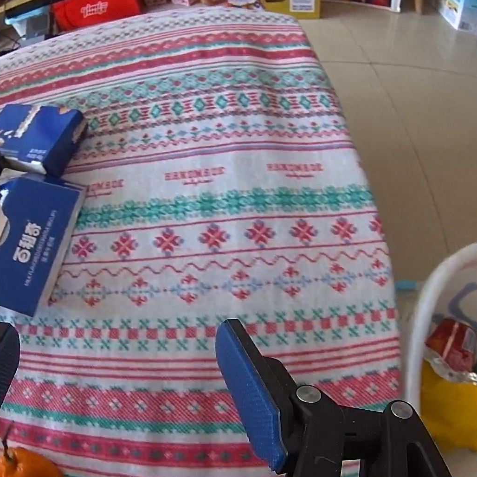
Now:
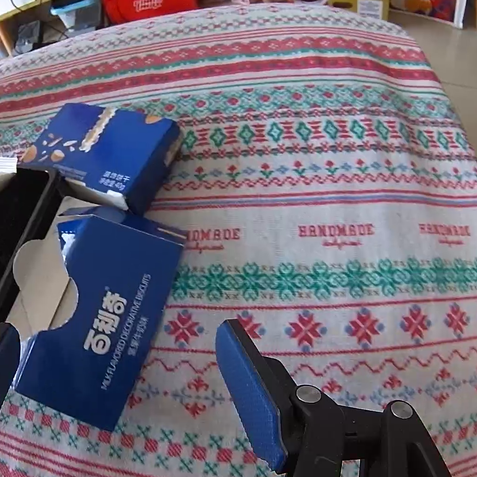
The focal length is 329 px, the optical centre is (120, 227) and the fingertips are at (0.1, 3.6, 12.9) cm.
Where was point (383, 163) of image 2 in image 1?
[238, 123]
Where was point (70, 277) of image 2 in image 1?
[6, 217]
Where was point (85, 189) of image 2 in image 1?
[17, 162]
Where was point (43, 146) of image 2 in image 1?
out of view
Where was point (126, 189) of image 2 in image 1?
[44, 158]
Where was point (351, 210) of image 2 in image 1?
[207, 159]
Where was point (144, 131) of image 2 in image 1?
[58, 119]
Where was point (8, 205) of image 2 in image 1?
out of view
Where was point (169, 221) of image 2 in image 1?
[76, 180]
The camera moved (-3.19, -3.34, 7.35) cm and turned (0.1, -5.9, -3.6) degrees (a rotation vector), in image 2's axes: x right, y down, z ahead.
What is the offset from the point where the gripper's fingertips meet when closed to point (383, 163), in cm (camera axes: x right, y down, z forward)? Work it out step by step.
Match in image 1: (238, 123)
Lens distortion: too large to triangulate
Depth ≈ 13.9 cm
Right of the camera ≈ 14.8 cm
Down from the camera ≈ -3.6 cm
Offset = (right, down, depth) - fingertips = (14.8, -3.6, 13.9) - (0.1, 3.6, 12.9) = (14.7, -7.2, 1.0) cm
Between the fingers? no
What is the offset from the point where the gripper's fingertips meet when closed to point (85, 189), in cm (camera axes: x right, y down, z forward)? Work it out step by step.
Match in image 1: (17, 162)
Lens distortion: too large to triangulate
Depth ≈ 17.7 cm
Right of the camera = (x - centre x) * depth / focal length = (85 - 120) * 17.7 / 329 = -1.9 cm
Down from the camera = (y - centre y) * depth / focal length = (189 - 227) * 17.7 / 329 = -2.0 cm
Offset = (right, down, depth) - fingertips = (-1.9, -2.0, 17.7) - (0.1, 3.6, 12.9) = (-2.0, -5.6, 4.8) cm
Between the fingers? no
